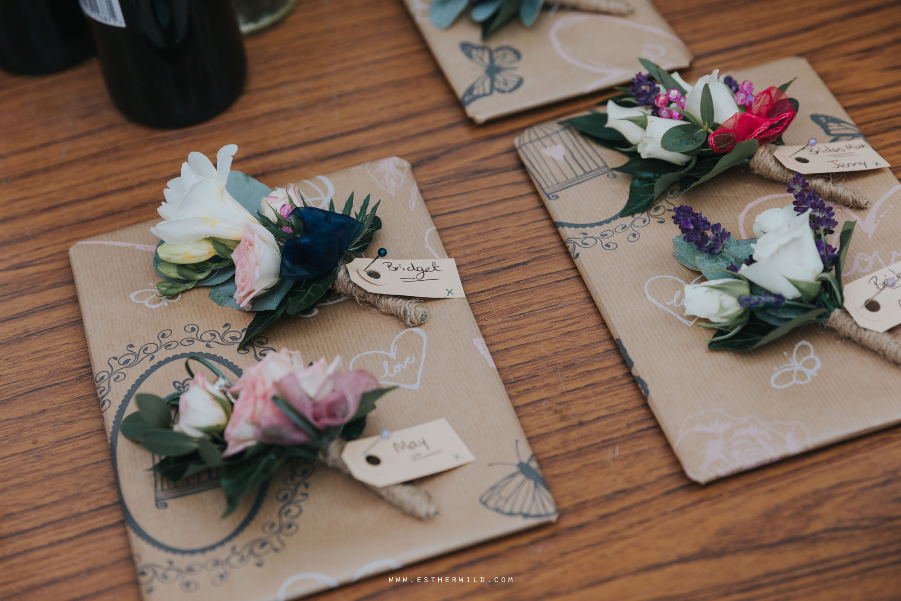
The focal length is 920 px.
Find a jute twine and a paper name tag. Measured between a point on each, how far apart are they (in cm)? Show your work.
Jute twine: at (818, 183), depth ≈ 35.0 cm
Paper name tag: at (405, 454), depth ≈ 29.8 cm
Offset in the image plane ≈ 18.1 cm
Depth offset = 35.0 − 29.8 = 5.2 cm
Straight-line distance = √(offset in the image plane² + depth offset²) = √(18.1² + 5.2²) = 18.8 cm
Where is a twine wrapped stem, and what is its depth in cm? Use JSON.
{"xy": [390, 493], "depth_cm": 29.1}
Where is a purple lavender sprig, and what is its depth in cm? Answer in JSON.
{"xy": [816, 217], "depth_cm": 31.2}
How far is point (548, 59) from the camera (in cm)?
41.4
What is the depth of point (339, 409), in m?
0.282
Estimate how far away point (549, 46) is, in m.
0.420
